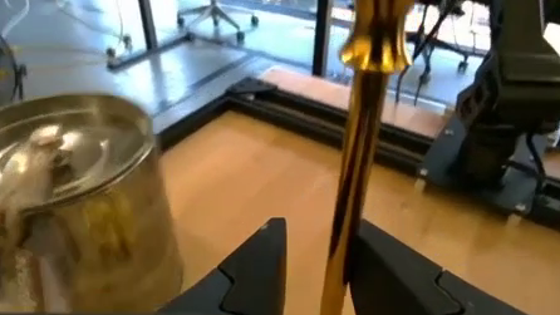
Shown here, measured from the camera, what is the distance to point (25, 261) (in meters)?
0.118

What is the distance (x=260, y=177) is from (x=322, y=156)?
0.093 m

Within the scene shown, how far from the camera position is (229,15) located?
3.397 m

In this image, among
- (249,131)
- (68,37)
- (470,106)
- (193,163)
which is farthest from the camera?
(68,37)

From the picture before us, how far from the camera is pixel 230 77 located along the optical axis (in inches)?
103.66

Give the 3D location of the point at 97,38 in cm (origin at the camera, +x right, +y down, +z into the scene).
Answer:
(-140.4, -91.6, 311.7)

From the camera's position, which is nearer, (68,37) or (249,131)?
(249,131)

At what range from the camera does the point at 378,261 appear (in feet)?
0.261

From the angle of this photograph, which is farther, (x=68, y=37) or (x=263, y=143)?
(x=68, y=37)

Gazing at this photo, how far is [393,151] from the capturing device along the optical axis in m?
0.540

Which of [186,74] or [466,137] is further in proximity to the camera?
[186,74]

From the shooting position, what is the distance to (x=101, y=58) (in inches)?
111.58

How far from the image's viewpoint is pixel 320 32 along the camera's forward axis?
2.096m

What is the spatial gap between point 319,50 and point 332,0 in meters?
0.258

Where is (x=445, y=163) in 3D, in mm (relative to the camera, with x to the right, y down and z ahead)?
(202, 8, 498)

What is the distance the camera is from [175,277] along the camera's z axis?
188 millimetres

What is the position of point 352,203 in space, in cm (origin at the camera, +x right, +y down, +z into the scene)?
(1.5, 1.0, 8.7)

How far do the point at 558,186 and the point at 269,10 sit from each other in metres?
3.356

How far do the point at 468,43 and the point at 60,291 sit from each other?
318.8cm

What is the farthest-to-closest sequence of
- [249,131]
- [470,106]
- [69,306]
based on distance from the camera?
[249,131]
[470,106]
[69,306]

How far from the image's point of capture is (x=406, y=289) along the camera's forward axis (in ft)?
0.220

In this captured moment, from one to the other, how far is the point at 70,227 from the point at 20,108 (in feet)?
0.229

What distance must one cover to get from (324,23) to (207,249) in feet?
6.045
